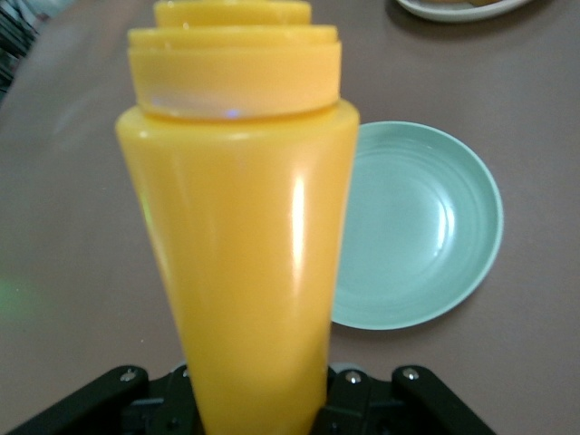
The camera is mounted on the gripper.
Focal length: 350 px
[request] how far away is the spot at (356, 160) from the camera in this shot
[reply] 353 mm
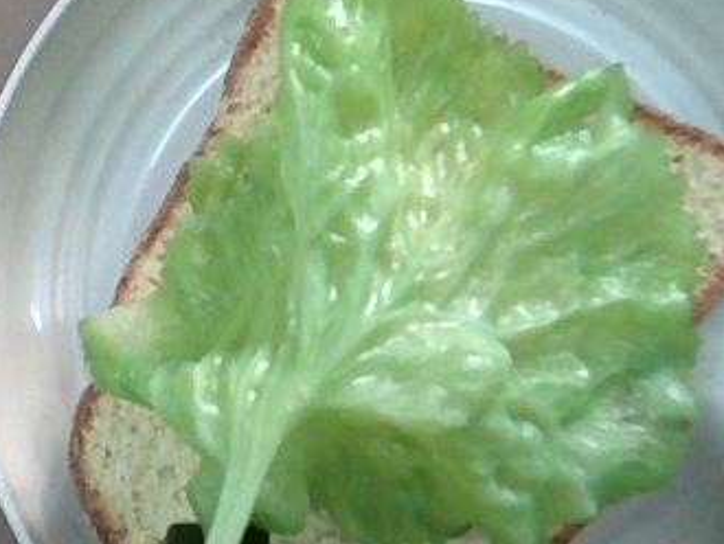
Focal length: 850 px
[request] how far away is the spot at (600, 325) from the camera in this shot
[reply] 134 mm
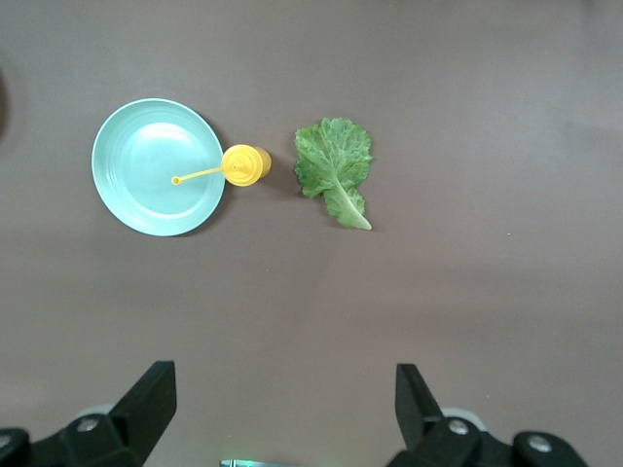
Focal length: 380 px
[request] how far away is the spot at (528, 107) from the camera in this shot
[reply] 542 mm
